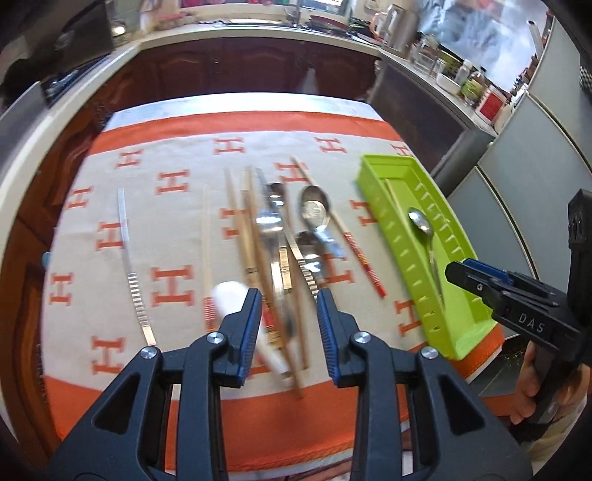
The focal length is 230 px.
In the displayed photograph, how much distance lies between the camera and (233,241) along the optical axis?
25.2 centimetres

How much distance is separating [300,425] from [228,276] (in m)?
0.172

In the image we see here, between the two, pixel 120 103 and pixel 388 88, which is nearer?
pixel 120 103

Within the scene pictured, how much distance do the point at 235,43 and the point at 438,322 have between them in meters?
1.051

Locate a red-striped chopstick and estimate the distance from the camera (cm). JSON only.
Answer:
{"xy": [355, 248], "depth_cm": 27.2}

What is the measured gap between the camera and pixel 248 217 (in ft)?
0.894

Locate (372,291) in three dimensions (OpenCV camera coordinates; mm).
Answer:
(95, 68, 246)

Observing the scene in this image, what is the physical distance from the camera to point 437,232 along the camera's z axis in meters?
0.306

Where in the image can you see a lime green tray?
(450, 312)

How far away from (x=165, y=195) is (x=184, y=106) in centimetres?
26.4

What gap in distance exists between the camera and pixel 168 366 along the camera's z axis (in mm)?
62

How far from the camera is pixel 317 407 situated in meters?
0.171

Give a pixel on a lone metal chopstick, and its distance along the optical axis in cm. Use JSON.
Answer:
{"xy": [127, 255], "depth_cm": 21.7}

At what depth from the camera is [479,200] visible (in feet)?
1.793

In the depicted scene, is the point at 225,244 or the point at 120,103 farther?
the point at 120,103

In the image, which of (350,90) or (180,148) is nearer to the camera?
(180,148)

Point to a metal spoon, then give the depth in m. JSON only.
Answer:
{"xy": [423, 230], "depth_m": 0.291}

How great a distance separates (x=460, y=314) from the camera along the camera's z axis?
24.0cm

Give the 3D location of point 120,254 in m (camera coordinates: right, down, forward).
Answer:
(-0.202, 0.025, 0.216)

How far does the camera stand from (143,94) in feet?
2.230

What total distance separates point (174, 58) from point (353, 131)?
80.6 centimetres
